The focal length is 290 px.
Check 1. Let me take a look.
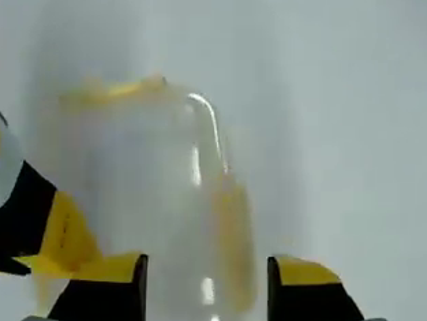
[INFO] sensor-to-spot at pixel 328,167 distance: 20.7 centimetres
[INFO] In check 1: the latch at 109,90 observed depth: 22.2 centimetres
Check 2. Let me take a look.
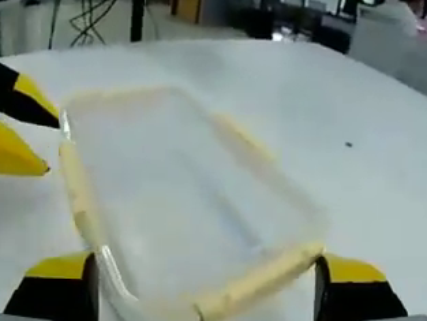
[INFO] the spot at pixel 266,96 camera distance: 45.2 centimetres
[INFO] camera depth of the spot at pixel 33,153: 15.3 centimetres
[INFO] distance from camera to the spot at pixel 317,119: 41.0 centimetres
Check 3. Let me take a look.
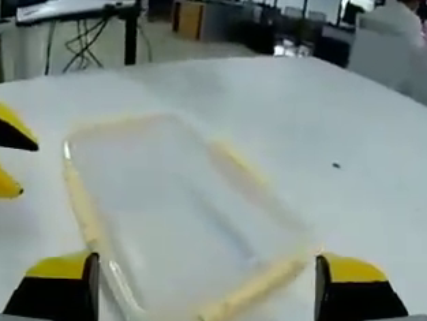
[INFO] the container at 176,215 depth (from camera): 25.4 centimetres
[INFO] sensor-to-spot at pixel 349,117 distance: 50.7 centimetres
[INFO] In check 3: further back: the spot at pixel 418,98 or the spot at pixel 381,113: the spot at pixel 418,98
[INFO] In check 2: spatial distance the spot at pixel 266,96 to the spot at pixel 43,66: 39.8 centimetres
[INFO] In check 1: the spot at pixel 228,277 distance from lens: 20.0 centimetres
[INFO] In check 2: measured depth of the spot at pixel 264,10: 465.1 centimetres
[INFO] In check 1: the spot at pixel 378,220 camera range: 19.9 centimetres
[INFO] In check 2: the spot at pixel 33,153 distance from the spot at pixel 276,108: 34.3 centimetres
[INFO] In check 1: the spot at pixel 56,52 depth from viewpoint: 23.0 centimetres
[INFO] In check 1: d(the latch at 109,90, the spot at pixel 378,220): 24.2 centimetres
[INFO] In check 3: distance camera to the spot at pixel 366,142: 42.5 centimetres
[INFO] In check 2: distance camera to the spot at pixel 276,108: 41.9 centimetres
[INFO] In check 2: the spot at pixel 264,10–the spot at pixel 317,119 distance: 504.6 centimetres
